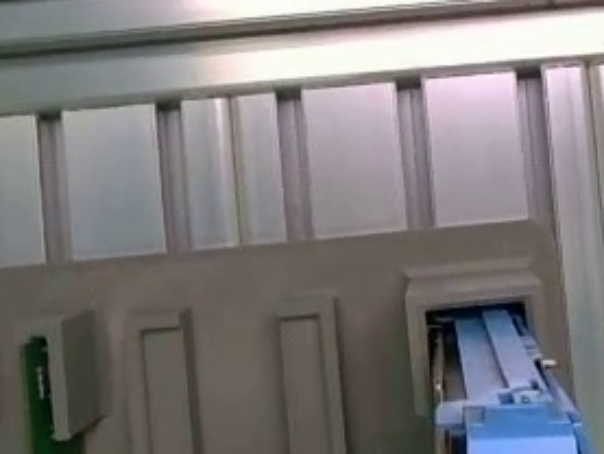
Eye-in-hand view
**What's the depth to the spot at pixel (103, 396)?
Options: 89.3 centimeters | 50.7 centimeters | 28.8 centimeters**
28.8 centimeters

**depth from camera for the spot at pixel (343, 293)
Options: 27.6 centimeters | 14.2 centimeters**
27.6 centimeters

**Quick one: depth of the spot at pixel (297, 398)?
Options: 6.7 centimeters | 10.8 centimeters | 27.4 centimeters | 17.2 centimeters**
27.4 centimeters

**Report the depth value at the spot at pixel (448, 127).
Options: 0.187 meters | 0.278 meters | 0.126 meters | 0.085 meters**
0.278 meters

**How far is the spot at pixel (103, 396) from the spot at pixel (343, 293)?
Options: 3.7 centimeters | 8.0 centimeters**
8.0 centimeters

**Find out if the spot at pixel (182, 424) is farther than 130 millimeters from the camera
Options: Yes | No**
Yes

